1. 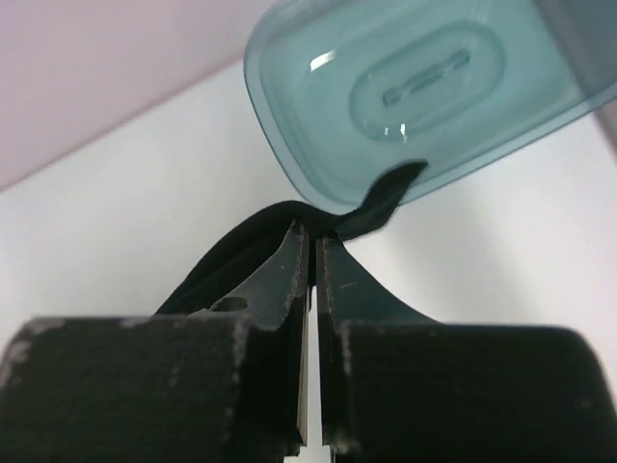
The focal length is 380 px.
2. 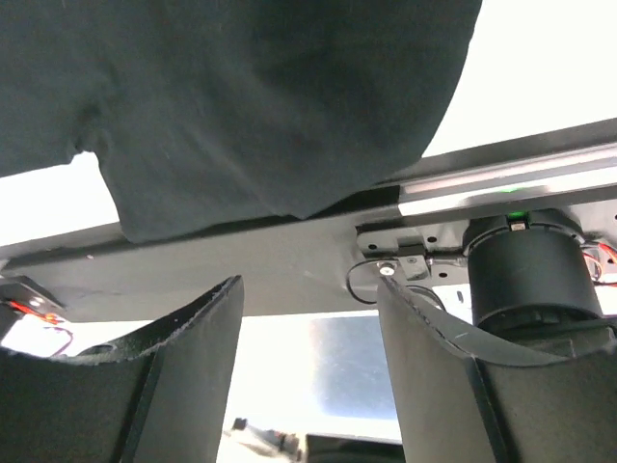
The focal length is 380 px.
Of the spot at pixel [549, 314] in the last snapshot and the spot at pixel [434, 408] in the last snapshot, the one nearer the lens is the spot at pixel [434, 408] in the last snapshot.
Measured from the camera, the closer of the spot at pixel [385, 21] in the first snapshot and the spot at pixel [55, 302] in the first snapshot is the spot at pixel [385, 21] in the first snapshot.
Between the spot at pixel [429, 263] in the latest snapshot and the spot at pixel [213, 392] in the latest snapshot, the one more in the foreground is the spot at pixel [213, 392] in the latest snapshot.
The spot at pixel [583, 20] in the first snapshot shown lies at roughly 0.351 m from the camera.
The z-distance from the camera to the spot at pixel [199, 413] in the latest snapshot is 0.091 m.
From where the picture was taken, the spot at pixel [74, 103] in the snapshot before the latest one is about 0.378 m away.
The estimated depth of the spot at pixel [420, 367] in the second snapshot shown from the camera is 0.094 m.
